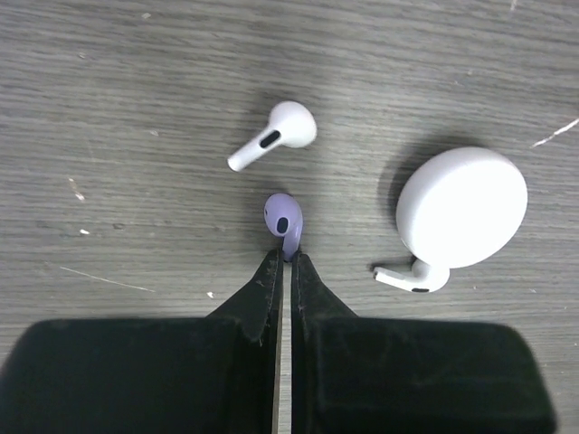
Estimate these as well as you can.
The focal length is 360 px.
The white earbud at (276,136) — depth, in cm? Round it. 11 centimeters
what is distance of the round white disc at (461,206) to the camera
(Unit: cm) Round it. 13 centimeters
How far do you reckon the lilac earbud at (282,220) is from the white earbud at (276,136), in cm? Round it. 3 centimeters
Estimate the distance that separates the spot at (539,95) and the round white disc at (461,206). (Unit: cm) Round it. 5 centimeters
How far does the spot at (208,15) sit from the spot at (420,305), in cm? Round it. 15 centimeters
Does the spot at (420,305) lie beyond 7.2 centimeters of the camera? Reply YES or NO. YES
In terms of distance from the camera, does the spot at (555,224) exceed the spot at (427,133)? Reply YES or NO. YES
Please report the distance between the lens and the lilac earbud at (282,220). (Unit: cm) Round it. 13 centimeters
